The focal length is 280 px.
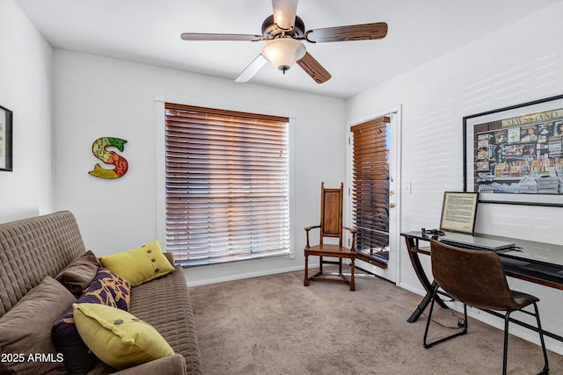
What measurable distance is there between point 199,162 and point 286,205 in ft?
4.20

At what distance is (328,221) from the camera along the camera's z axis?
363 cm

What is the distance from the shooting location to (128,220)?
2945 millimetres

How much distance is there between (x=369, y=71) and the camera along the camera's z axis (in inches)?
124

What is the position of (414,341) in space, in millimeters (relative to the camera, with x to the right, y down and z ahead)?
(1024, 1183, 2131)

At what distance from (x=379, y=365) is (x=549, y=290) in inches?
54.9

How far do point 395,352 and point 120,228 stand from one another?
9.10 ft

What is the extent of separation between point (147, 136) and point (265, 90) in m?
1.56

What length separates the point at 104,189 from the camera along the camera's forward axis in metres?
2.84

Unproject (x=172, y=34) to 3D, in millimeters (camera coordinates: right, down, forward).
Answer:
(-935, -1318, 2389)

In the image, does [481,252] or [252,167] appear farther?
[252,167]

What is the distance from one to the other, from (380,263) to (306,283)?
1.01 metres

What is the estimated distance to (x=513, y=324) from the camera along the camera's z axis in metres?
2.26

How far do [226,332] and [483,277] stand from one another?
74.1 inches

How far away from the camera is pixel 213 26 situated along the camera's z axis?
7.46ft

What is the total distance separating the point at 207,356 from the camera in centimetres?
195

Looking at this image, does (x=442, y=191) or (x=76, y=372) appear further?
(x=442, y=191)

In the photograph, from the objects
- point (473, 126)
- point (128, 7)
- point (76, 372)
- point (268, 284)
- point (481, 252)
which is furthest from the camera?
point (268, 284)

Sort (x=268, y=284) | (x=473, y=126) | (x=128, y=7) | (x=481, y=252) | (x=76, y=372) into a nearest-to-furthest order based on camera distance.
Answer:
1. (x=76, y=372)
2. (x=481, y=252)
3. (x=128, y=7)
4. (x=473, y=126)
5. (x=268, y=284)

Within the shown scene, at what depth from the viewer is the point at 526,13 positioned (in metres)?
2.10

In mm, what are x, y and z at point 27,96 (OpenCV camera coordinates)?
(-1955, -705, 2137)

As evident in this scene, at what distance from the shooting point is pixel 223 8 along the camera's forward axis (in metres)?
2.03
